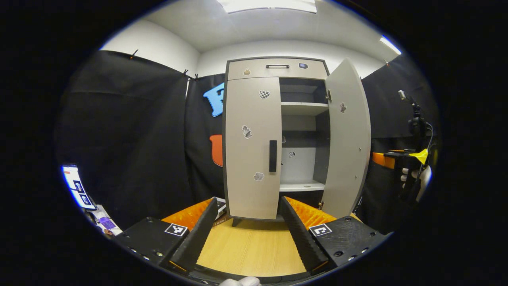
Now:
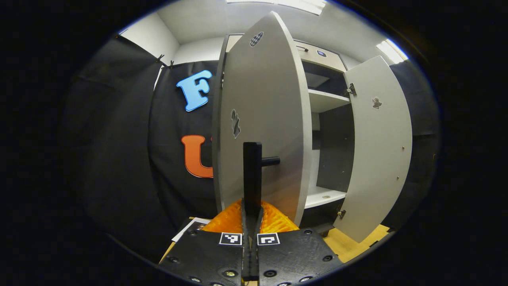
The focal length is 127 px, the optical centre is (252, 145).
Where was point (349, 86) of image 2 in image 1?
[327, 93]
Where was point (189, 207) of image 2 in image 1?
[212, 189]
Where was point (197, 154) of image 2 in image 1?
[220, 149]
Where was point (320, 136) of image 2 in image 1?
[315, 136]
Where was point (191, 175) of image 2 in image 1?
[216, 165]
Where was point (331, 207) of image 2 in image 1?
[316, 197]
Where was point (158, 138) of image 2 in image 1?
[191, 136]
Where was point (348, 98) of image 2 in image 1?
[327, 104]
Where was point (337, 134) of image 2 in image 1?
[323, 135]
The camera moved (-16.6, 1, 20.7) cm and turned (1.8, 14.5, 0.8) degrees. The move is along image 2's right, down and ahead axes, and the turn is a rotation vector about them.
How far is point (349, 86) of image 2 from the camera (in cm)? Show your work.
Match in image 1: (327, 93)
Lens distortion: too large to triangulate
Depth by eye ≈ 34.4 cm
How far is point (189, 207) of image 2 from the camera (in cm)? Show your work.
Match in image 1: (212, 189)
Lens distortion: too large to triangulate
Depth by eye ≈ 71.6 cm
